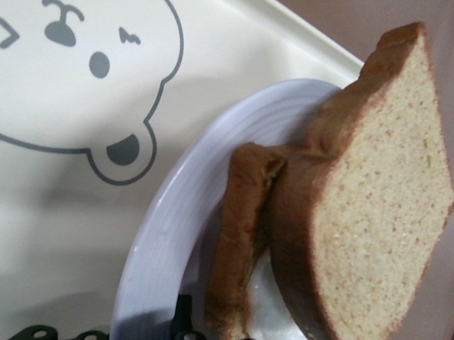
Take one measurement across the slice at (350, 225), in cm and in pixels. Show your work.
Physical size: about 13.6 cm
Edges: (304, 332), (428, 48)
Size in the image = sqrt((428 - 304)^2 + (332 - 48)^2) = 310 px
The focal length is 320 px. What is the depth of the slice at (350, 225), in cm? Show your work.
Distance = focal length * physical size / size in the image = 320 * 13.6 / 310 = 14.0 cm
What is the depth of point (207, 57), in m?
0.171
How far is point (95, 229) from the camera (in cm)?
15.5
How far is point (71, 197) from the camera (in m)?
0.145
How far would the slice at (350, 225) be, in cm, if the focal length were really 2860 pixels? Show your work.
Distance = focal length * physical size / size in the image = 2860 * 13.6 / 310 = 125.5 cm
